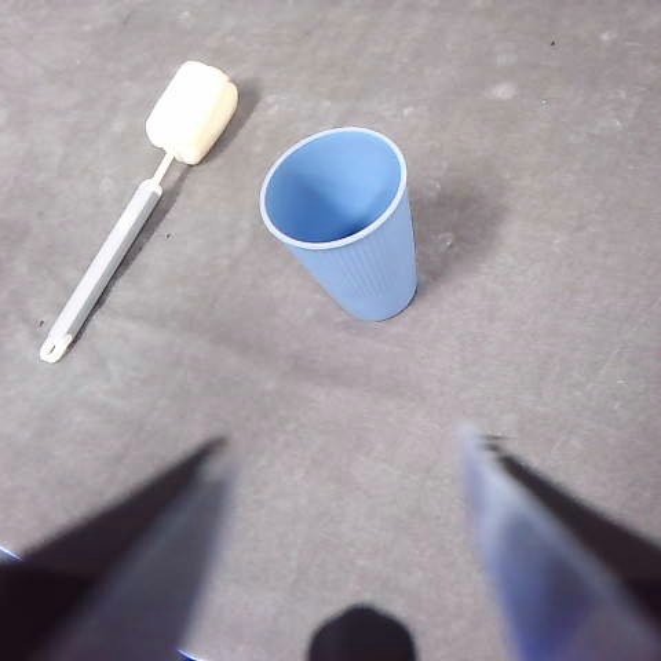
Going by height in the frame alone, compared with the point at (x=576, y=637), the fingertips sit higher.
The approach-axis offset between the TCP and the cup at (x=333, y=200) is 0.276 meters.
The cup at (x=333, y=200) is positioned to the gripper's left.
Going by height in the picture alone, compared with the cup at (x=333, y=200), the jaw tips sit lower.
